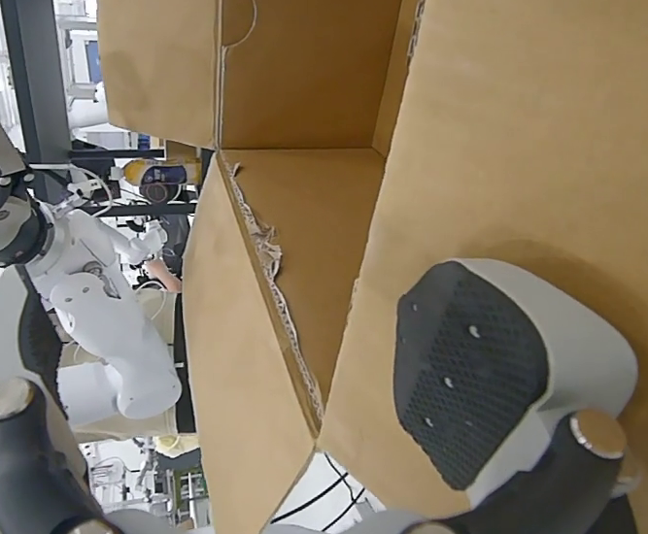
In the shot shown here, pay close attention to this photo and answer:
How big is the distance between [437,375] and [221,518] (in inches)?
8.71

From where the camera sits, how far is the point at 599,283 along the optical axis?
101 millimetres

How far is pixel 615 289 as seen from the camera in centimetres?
10.0

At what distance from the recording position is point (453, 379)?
0.092 m

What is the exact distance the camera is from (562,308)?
0.277ft

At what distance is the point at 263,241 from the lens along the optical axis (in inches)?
11.59

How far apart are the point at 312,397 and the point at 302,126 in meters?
0.307

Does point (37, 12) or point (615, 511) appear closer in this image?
point (615, 511)

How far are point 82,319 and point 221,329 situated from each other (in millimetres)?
276

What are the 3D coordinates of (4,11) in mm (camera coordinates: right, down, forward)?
(-520, -405, 675)

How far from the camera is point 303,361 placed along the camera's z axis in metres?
0.221

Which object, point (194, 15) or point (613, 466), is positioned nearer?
point (613, 466)

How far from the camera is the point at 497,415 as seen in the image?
0.273 ft

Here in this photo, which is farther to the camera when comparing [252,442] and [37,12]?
[37,12]

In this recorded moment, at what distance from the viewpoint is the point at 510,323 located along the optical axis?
83 mm

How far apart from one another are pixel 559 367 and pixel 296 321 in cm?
17.3

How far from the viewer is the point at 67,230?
419 mm

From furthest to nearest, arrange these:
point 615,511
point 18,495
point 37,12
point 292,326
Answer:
1. point 37,12
2. point 292,326
3. point 615,511
4. point 18,495

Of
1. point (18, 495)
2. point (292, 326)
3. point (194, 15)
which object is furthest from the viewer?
point (194, 15)

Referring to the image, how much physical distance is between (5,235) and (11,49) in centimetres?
56.2

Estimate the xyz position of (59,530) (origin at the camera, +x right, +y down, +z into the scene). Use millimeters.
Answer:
(-34, 34, 60)

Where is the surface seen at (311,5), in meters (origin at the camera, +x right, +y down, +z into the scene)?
(-0.012, -0.218, 0.383)

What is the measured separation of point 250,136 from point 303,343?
10.40 inches
